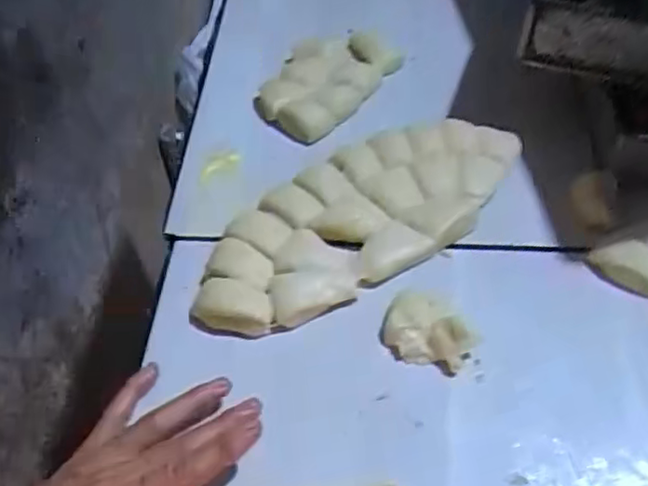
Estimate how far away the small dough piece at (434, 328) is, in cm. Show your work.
Opposite edges: (384, 314), (473, 347)
Actual size ≈ 6.1 cm
Size in pixels = sqrt((473 - 384)^2 + (347 - 314)^2) = 95 px
Focal length ≈ 640 px
Depth = focal length * actual size / size in pixels = 640 * 6.1 / 95 = 41.1 cm
